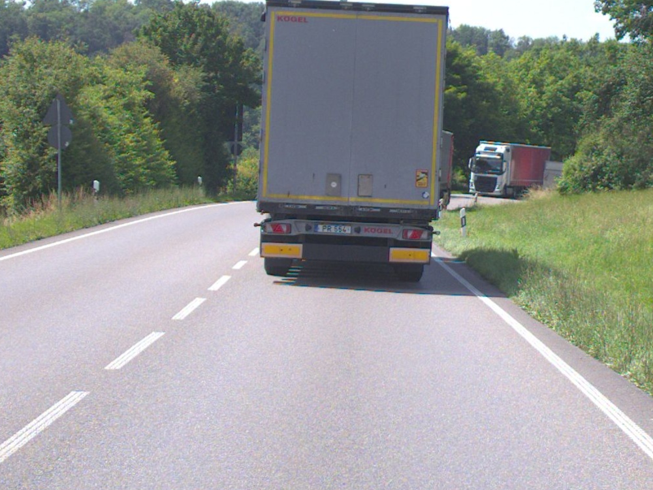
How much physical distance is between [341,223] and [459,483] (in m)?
19.9

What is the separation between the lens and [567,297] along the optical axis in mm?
26319

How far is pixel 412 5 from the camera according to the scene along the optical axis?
1195 inches

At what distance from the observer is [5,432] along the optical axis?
1267 cm

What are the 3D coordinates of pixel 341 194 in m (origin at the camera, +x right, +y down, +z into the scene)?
(0.20, -0.69, 30.58)

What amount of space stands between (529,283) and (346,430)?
1776cm

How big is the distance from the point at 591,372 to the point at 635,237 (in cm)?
2786

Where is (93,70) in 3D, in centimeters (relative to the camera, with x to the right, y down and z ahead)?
(-721, -537, 6945)

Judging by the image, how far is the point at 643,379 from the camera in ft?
55.5

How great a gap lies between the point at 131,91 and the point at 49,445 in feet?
220

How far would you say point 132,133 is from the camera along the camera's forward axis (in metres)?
75.3

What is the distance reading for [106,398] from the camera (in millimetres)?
14693

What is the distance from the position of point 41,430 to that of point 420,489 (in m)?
2.95

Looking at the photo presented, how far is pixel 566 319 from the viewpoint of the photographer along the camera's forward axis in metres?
24.2

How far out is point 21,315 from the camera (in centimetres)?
2187

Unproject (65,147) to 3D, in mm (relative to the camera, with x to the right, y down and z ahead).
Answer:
(-7635, -2832, 65912)

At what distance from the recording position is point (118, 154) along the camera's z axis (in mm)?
69199

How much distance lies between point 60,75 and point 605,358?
49.9 metres
